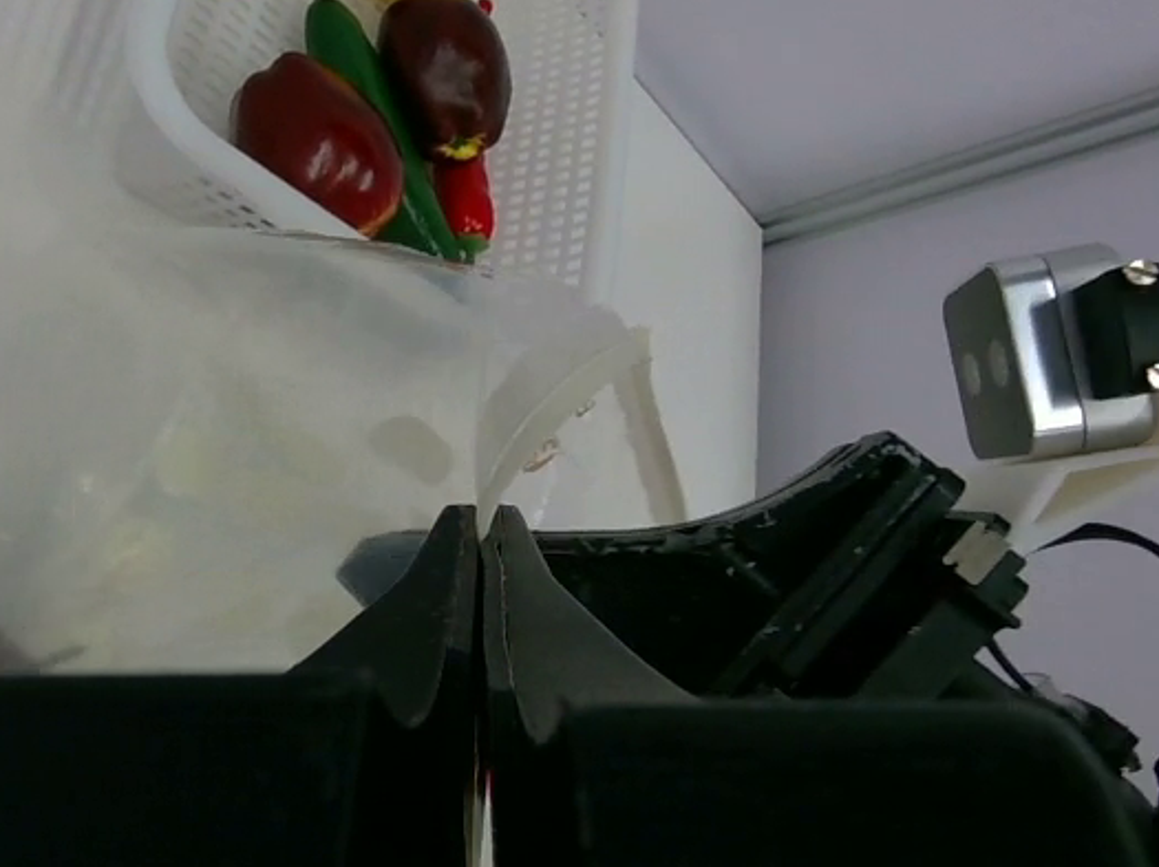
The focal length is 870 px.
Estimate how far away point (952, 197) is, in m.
0.813
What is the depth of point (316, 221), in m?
0.318
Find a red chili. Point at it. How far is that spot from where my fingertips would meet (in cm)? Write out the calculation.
Where the fingertips would meet: pixel (480, 529), depth ≈ 14.9 cm
Red chili: pixel (460, 184), depth ≈ 48.2 cm
Forward = object depth − fingertip depth = 48.2 − 14.9 = 33.3 cm
Right of the fingertips ≈ -0.9 cm
Down from the fingertips ≈ -15.0 cm
Total distance = √(forward² + right² + down²) = √(33.3² + (-0.9)² + (-15.0)²) = 36.5 cm
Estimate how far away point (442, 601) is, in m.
0.099
